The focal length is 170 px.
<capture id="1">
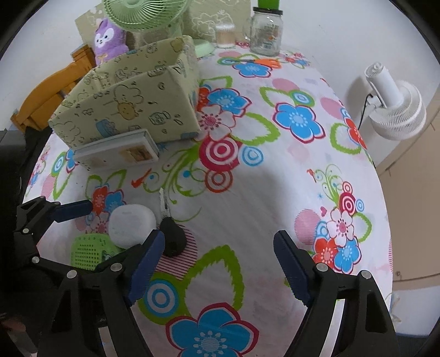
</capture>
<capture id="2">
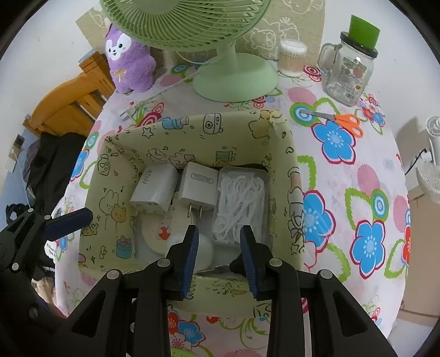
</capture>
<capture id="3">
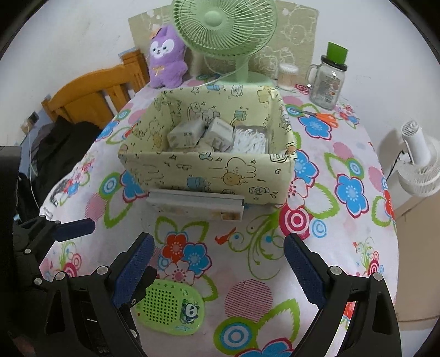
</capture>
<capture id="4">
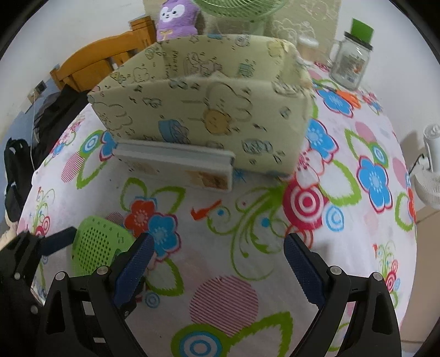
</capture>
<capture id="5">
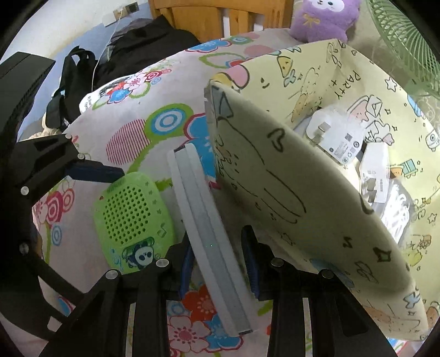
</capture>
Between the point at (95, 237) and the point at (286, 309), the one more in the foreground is the point at (286, 309).
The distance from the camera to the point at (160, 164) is 0.133m.
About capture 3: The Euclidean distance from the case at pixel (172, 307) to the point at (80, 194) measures 0.287m.
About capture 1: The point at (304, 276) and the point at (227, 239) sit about 0.092m from each other.
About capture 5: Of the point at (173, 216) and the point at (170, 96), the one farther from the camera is the point at (170, 96).
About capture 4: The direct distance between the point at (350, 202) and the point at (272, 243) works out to 0.106m.
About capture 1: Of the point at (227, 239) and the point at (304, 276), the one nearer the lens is the point at (304, 276).
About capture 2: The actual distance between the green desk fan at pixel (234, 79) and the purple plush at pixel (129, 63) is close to 0.236m.
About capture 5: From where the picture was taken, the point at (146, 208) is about 0.119m away.
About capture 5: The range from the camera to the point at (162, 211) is 0.117m.
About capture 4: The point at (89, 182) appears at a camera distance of 0.181m.
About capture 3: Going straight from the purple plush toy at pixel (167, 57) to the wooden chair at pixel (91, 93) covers 0.508m.
